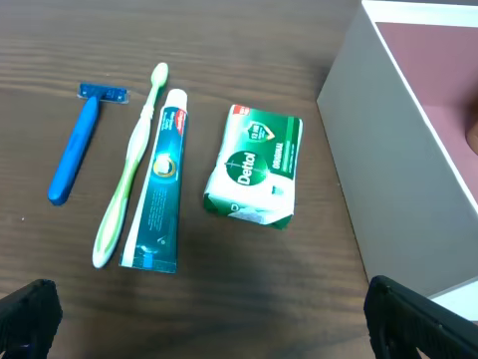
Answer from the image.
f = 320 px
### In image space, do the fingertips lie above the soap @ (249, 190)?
No.

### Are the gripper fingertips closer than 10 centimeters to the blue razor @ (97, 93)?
No.

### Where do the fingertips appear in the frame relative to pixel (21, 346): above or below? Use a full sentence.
The fingertips appear above pixel (21, 346) in the frame.

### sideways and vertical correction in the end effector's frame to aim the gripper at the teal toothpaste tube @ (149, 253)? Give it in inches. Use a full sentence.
Aligning the claw with the teal toothpaste tube @ (149, 253) in the tool frame takes 1.3 inches to the left and 2.2 inches down.

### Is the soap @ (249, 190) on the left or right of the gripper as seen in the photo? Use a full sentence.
With the gripper as reference, the soap @ (249, 190) sits to the right.

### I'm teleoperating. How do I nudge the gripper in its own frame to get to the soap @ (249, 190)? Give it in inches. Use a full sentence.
Using the gripper's own axes, the move from the fingertips to the soap @ (249, 190) is 1.1 inches to the right, 0.9 inches down and 4.3 inches forward.

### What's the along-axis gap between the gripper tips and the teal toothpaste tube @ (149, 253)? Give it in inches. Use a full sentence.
Depth-wise, along the approach, the teal toothpaste tube @ (149, 253) lies in front of the fingers by 3.4 inches.

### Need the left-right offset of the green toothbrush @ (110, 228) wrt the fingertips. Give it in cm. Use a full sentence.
Measured sideways from the fingers, the position of the green toothbrush @ (110, 228) is 5.9 centimeters to the left.

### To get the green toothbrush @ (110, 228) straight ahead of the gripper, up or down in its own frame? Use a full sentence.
In the end effector's frame, pointing straight at the green toothbrush @ (110, 228) requires the gripper to move down.

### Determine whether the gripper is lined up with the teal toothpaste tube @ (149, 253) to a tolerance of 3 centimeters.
No.

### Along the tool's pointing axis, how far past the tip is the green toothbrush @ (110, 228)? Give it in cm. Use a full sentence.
The approach-axis offset between the TCP and the green toothbrush @ (110, 228) is 9.9 centimeters.

